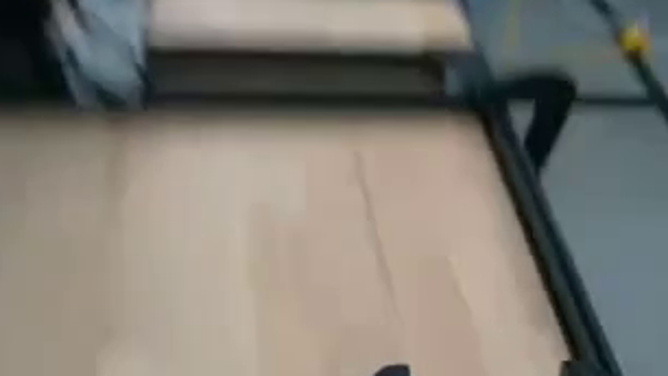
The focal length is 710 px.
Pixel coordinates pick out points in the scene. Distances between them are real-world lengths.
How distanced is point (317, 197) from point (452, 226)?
104mm

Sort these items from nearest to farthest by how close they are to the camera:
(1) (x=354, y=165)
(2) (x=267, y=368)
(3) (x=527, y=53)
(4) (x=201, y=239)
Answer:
(2) (x=267, y=368) < (4) (x=201, y=239) < (1) (x=354, y=165) < (3) (x=527, y=53)

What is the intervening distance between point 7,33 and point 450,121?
342 mm

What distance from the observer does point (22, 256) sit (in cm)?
46.9

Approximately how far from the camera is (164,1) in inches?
26.71

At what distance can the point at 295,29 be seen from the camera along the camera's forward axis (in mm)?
670

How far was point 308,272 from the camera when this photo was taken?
19.10 inches

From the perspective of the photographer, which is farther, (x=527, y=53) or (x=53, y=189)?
(x=527, y=53)

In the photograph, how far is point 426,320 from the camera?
0.467 m

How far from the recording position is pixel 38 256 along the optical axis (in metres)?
0.471

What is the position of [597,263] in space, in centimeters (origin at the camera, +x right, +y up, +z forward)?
(64.7, -18.3, 166.7)

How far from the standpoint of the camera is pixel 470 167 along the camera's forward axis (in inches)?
22.84

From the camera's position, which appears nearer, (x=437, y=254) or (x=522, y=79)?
(x=437, y=254)

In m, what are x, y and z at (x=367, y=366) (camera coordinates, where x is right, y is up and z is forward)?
(0.022, -0.112, 0.437)

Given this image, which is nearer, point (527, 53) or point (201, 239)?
point (201, 239)

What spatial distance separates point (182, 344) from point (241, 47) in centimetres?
29.0

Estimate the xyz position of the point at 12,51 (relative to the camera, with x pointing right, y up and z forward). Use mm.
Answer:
(-227, 95, 544)

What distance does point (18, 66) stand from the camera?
55.2 cm

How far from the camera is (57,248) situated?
478mm

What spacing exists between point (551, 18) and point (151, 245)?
2.227 metres

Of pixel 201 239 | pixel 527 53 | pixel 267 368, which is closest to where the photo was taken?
pixel 267 368

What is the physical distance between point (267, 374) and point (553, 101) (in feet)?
1.188

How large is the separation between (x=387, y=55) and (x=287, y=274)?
0.836ft
